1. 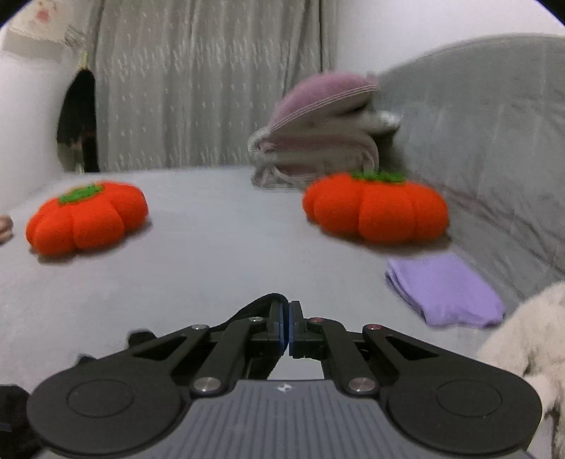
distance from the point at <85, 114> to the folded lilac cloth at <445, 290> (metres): 2.91
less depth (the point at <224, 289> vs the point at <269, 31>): point at <224, 289>
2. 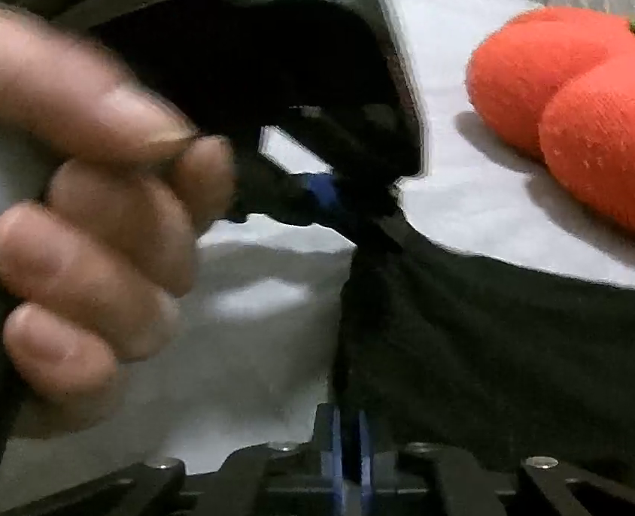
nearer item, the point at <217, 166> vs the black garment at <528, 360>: point at <217, 166>
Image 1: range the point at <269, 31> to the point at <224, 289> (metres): 2.55
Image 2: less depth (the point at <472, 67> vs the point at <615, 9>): point at <472, 67>
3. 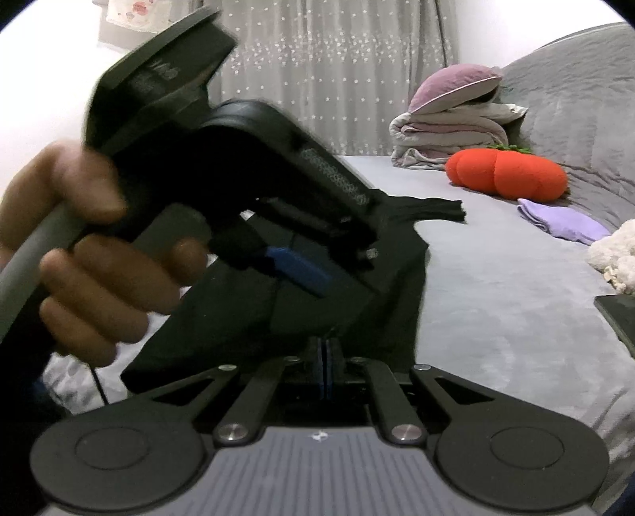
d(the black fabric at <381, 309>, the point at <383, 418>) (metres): 0.20
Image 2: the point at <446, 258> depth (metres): 0.24
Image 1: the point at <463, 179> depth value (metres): 0.61
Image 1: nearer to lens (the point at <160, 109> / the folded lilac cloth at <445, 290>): folded lilac cloth at <445, 290>
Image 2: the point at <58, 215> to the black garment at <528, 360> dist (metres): 0.16
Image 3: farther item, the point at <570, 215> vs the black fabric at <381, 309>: point at <570, 215>
